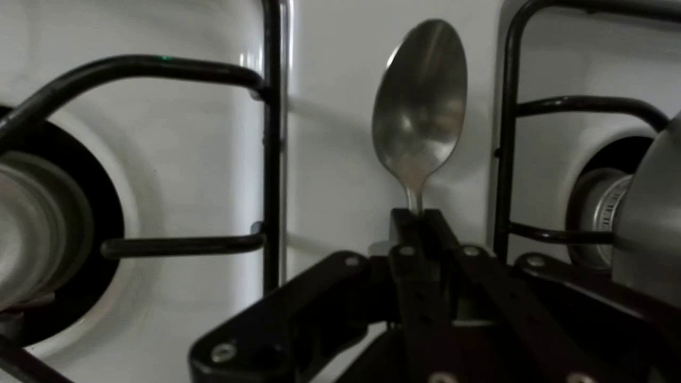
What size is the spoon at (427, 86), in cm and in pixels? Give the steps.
Actual span ≈ 6.4 cm
Edge pixels: (395, 177), (450, 25)
Span in the image = √((450 - 395)² + (177 - 25)²) = 162 px
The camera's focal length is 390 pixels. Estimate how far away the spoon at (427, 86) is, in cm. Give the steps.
Distance = focal length × actual span / span in the image = 390 × 6.4 / 162 = 15.4 cm
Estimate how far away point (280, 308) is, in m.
0.098
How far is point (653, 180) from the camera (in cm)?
15.3
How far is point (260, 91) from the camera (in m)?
0.147
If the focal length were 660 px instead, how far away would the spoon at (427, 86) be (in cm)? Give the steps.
Distance = focal length × actual span / span in the image = 660 × 6.4 / 162 = 26.1 cm
